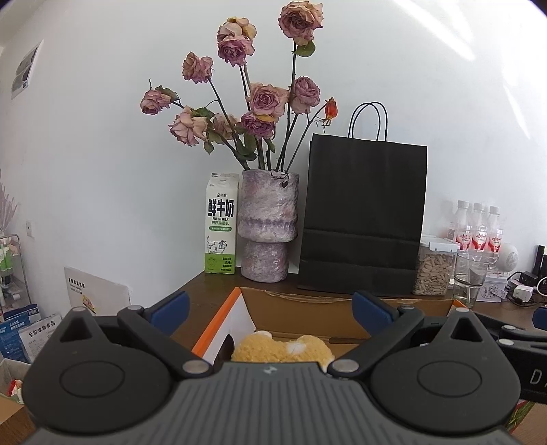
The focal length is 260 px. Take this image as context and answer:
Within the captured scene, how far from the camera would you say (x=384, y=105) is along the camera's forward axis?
1.793 feet

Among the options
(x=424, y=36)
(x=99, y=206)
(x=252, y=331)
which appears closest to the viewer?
(x=252, y=331)

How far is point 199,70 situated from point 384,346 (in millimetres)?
528

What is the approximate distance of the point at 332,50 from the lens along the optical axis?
21.48 inches

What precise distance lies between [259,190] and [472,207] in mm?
549

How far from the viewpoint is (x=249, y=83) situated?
0.455 meters

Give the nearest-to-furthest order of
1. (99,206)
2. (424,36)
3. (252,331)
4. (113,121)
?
1. (252,331)
2. (424,36)
3. (113,121)
4. (99,206)

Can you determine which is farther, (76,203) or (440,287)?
(76,203)

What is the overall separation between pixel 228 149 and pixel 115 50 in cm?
67.7

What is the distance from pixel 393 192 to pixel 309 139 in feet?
0.785

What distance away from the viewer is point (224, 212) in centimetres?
56.6

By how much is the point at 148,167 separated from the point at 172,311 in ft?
2.287

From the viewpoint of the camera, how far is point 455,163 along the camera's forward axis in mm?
529

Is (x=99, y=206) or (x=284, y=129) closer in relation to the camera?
(x=284, y=129)

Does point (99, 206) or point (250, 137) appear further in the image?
point (99, 206)

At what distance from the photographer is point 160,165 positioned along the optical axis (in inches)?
26.89

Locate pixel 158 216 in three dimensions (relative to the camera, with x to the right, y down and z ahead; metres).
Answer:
(-0.336, -0.038, 0.708)

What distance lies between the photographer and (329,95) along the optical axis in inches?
22.39

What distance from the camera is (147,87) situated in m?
0.655

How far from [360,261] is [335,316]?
8.18 inches

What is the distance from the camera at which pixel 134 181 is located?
2.325 feet

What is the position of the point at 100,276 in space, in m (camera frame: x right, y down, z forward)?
(-0.644, 0.177, 0.798)

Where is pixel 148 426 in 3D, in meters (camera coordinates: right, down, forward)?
(-0.025, 0.040, 0.035)
